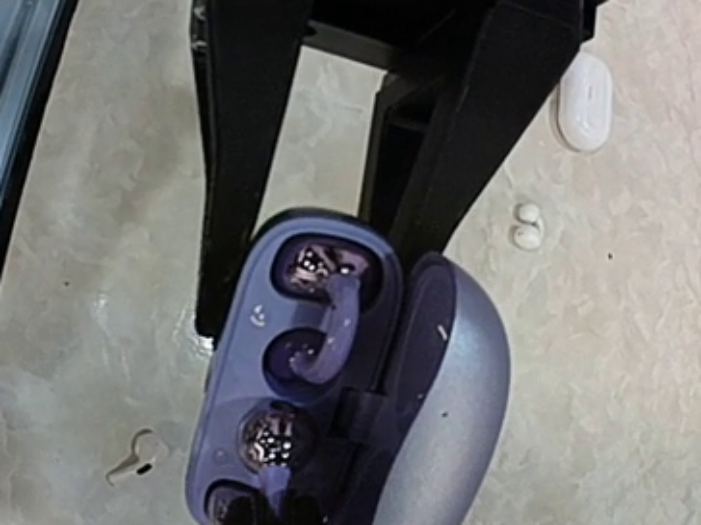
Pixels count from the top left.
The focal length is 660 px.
Where along the depth axis is point column 189, row 399, counting from the camera? -> 0.310 meters.
What's the distance to point column 18, row 154 from the camera position? -> 0.281 meters.
Of point column 31, row 481 and point column 574, row 250, which one is farther from the camera? -> Point column 574, row 250.
Compute the depth difference, point column 636, row 231 minus point column 341, row 341. -> 0.334 meters.
depth from camera for point column 578, row 187 -> 0.418 meters.
how far point column 636, row 231 from point column 341, row 341 -> 0.393 meters.
